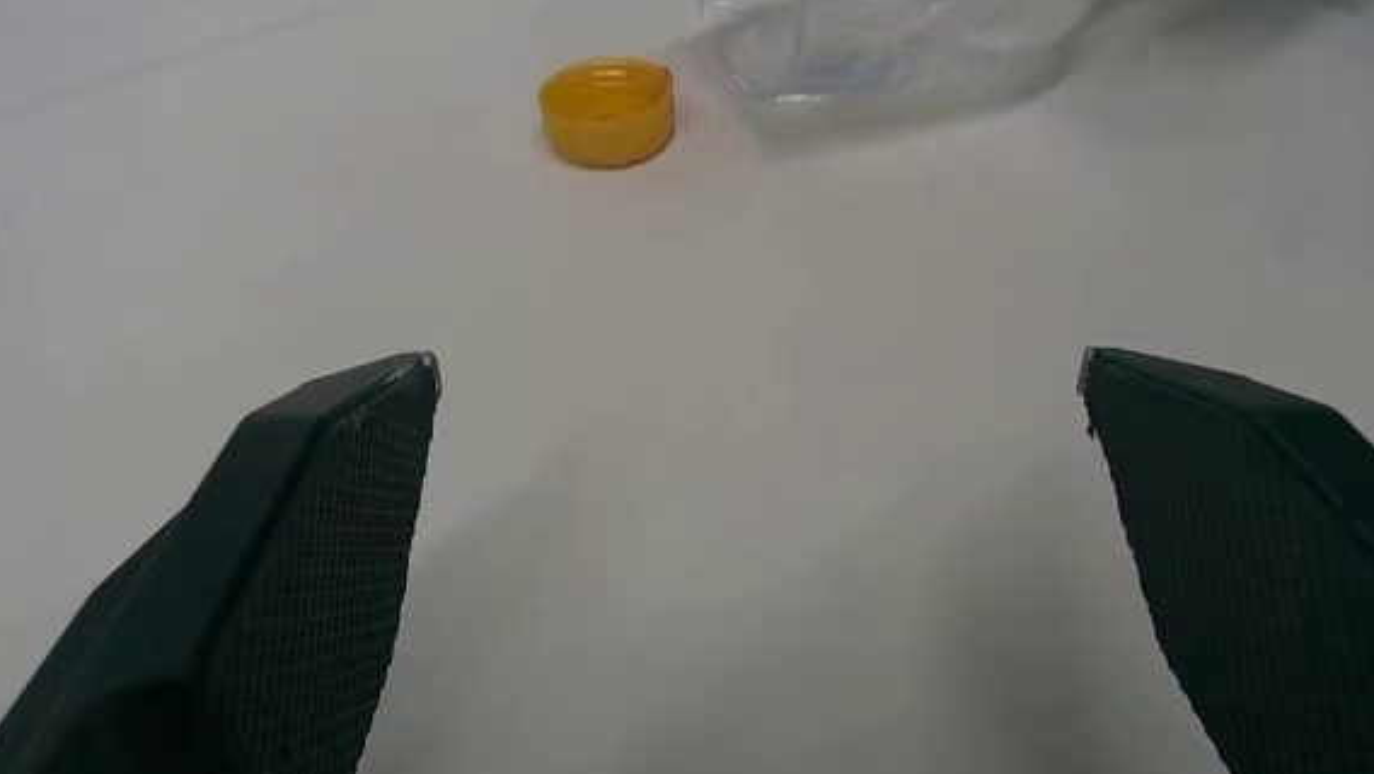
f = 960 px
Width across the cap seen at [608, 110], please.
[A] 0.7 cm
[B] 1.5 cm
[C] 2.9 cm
C
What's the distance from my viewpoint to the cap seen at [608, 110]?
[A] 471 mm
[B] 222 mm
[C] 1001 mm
B
